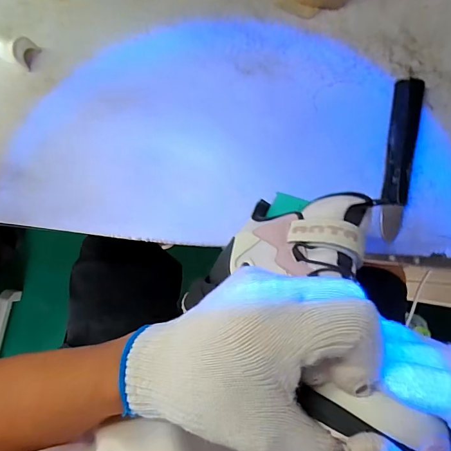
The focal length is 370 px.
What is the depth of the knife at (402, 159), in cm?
38.2
